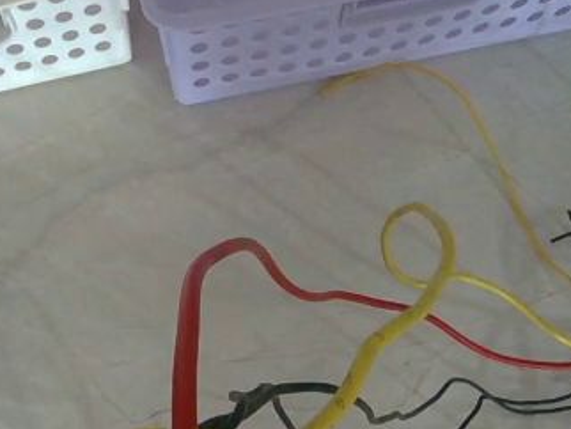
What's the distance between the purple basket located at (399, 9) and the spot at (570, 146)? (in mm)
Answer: 117
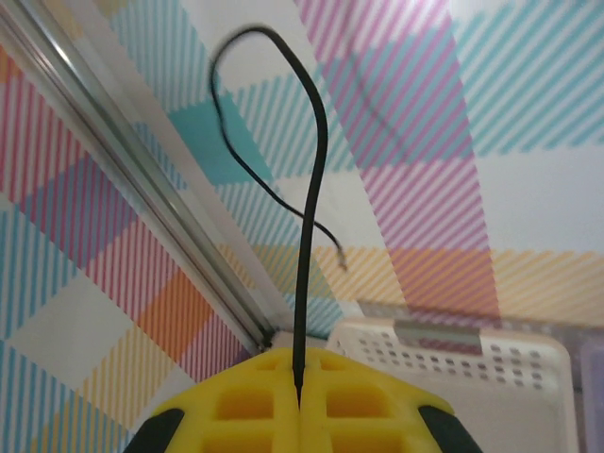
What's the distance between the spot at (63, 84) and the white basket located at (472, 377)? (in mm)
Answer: 489
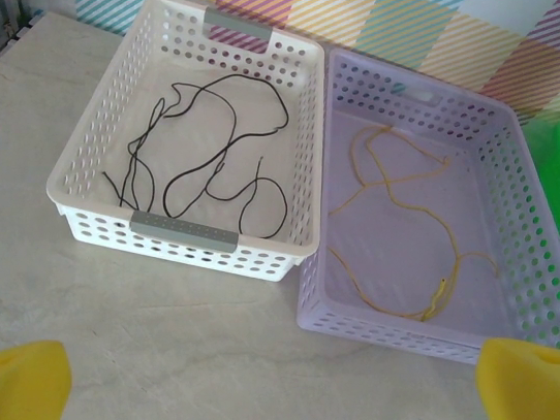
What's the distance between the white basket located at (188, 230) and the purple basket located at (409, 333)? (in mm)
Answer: 197
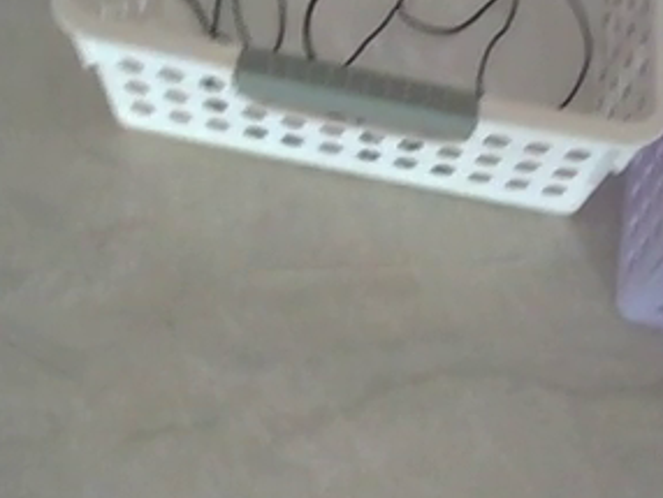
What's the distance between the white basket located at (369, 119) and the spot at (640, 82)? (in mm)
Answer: 100
